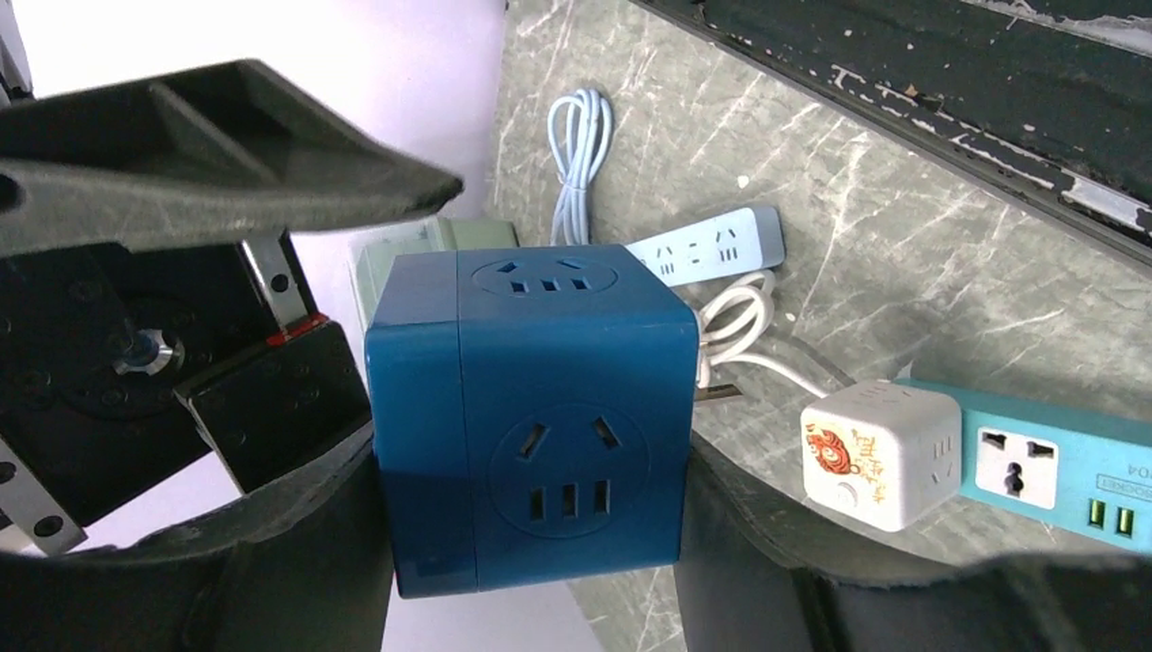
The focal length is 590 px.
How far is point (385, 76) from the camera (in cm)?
73.9
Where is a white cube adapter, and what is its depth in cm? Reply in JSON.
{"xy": [882, 453], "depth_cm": 28.1}
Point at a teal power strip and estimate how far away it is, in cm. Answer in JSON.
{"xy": [1053, 469], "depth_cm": 27.3}
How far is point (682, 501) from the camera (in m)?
0.115
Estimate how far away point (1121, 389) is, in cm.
27.1
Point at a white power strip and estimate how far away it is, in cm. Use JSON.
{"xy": [708, 245], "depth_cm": 44.5}
